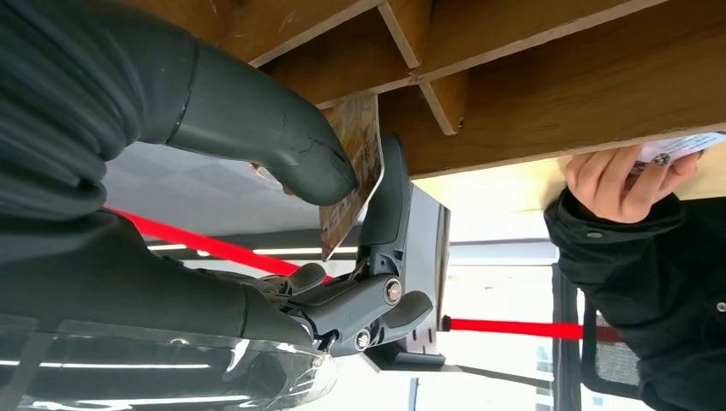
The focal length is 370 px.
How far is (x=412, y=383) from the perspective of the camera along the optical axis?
3694 millimetres

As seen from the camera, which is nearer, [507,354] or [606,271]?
[606,271]

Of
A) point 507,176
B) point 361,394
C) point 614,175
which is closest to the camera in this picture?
point 614,175

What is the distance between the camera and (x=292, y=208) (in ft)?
10.008

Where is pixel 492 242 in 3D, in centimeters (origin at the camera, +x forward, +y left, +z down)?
(326.9, -115.9, 28.9)

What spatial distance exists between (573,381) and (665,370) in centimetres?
283.1

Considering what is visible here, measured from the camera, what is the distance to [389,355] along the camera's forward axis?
108.4 cm

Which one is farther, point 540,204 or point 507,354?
point 507,354

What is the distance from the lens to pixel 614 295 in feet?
1.801

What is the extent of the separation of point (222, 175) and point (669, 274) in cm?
252.5

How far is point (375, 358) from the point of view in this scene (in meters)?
1.065

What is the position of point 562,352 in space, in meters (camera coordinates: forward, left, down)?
(2.917, -1.595, 1.135)

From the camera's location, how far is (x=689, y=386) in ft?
1.730

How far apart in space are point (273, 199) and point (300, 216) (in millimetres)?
367

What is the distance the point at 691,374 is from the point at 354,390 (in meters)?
2.774

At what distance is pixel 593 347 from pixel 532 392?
107.10 inches

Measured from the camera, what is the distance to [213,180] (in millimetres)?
2693

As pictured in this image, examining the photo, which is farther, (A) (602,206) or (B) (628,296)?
(B) (628,296)

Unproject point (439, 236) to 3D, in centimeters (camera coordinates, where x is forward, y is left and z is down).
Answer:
(149.7, -31.4, 10.8)

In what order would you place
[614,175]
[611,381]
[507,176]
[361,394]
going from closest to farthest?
1. [614,175]
2. [507,176]
3. [611,381]
4. [361,394]

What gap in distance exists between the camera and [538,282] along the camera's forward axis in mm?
3496

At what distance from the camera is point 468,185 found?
48.0 centimetres

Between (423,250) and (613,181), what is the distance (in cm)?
101.4
